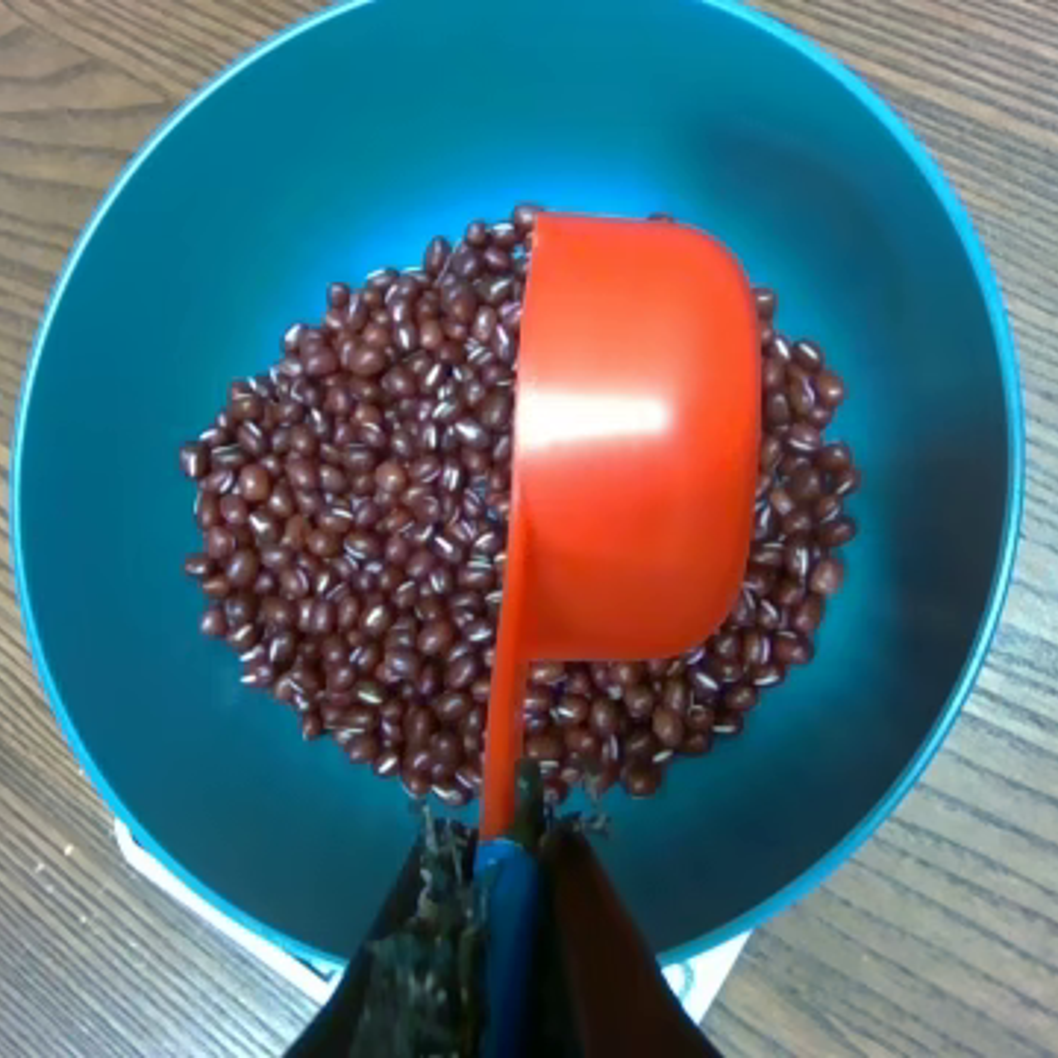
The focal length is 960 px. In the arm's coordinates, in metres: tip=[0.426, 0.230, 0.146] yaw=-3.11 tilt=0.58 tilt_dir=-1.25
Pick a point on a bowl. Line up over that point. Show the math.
Bowl: at (424, 113)
Going straight down, the gripper lands at: (622, 758)
Error right in the picture ≈ -0.036 m
Error up in the picture ≈ 0.126 m
Picture right, in the arm's axes = (cos(yaw), sin(yaw)) = (cos(-3.11), sin(-3.11)) = (-1.000, -0.032)
Picture up, in the arm's axes = (-sin(yaw), cos(yaw)) = (0.032, -1.000)
Move = error right × picture right + error up × picture up = -0.036 × (-1.000, -0.032) + 0.126 × (0.032, -1.000) = (0.040, -0.125) m
Goal = tip + move = (0.426, 0.230) + (0.040, -0.125) = (0.466, 0.105) m
Distance to move = √(0.040² + (-0.125)²) = 0.131 m
Lined up before the move (within 0.02 m)? 0.131 ≥ 0.02, so no
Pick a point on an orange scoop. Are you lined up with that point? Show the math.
Orange scoop: at (639, 333)
Going straight down, the gripper lands at: (622, 758)
Error right in the picture ≈ 0.011 m
Error up in the picture ≈ 0.059 m
Picture right, in the arm's axes = (cos(yaw), sin(yaw)) = (cos(-3.11), sin(-3.11)) = (-1.000, -0.032)
Picture up, in the arm's axes = (-sin(yaw), cos(yaw)) = (0.032, -1.000)
Move = error right × picture right + error up × picture up = 0.011 × (-1.000, -0.032) + 0.059 × (0.032, -1.000) = (-0.009, -0.059) m
Goal = tip + move = (0.426, 0.230) + (-0.009, -0.059) = (0.417, 0.171) m
Distance to move = √((-0.009)² + (-0.059)²) = 0.060 m
Lined up (within 0.02 m)? 0.060 ≥ 0.02, so no
